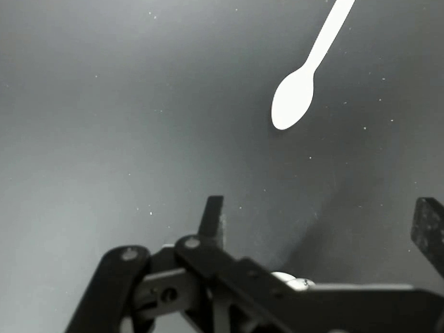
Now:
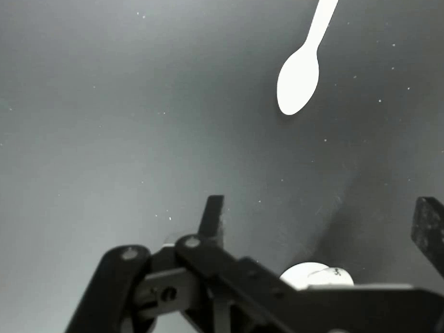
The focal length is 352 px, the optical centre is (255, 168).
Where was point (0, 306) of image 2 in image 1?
out of view
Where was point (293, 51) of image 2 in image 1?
[291, 71]
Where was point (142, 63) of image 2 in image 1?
[145, 61]
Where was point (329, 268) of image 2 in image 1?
[298, 279]
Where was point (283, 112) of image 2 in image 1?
[275, 126]
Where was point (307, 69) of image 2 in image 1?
[302, 90]
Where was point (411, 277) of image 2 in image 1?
hidden
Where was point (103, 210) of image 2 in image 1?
[85, 199]
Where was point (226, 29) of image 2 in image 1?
[231, 42]
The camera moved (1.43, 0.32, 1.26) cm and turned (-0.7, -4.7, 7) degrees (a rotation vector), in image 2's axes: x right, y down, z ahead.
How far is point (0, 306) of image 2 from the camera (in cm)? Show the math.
Match in image 1: out of view, so can't triangulate
Depth ≈ 35.4 cm
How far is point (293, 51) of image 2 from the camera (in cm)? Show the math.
Match in image 1: (291, 71)
Lens distortion: small
Without the rotation = (291, 71) rotated by (0.7, 4.7, -7) degrees = (308, 60)
Disparity in x = 308 - 293 = 15 px
Pixels from centre = 308 - 255 = 53 px
Depth = (focal length * move right - pixels from centre * move ahead) / disparity = (352 * 1.43 - 53 * 1.26) / 15 = (503.36 - 66.78) / 15 = 436.58 / 15 = 29.1 cm
